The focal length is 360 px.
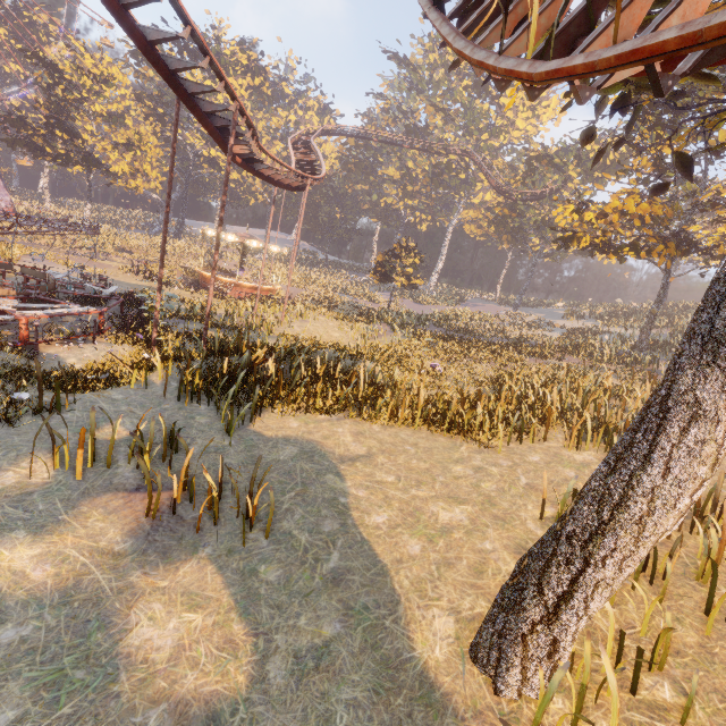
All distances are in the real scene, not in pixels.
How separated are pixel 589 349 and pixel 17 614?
26.8 m

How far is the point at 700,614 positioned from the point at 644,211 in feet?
57.4

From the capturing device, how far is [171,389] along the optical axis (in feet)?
33.9

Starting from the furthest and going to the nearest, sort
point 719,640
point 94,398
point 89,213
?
1. point 89,213
2. point 94,398
3. point 719,640

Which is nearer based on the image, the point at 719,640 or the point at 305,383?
the point at 719,640

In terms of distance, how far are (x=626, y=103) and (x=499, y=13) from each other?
304 centimetres

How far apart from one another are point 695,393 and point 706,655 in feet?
13.7

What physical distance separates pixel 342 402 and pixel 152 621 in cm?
831

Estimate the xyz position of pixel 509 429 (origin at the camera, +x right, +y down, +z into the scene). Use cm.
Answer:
(417, 188, 1030)

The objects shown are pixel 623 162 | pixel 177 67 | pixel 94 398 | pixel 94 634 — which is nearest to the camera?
pixel 94 634

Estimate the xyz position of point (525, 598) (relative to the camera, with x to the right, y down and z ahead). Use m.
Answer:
(1.68, 2.43, 3.75)

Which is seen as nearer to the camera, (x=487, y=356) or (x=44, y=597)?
(x=44, y=597)

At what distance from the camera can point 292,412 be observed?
413 inches

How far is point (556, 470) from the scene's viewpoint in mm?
9000

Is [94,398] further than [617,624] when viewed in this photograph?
Yes

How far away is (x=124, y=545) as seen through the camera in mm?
5309

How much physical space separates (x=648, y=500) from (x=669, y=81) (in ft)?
12.5

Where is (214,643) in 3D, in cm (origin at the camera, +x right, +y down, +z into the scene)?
(-173, 328, 425)

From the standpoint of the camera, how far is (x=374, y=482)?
26.0 ft

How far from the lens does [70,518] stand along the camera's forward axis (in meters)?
5.51

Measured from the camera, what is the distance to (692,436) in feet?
9.53

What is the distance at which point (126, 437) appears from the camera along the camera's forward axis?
7.71 m

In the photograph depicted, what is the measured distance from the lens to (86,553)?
505 centimetres
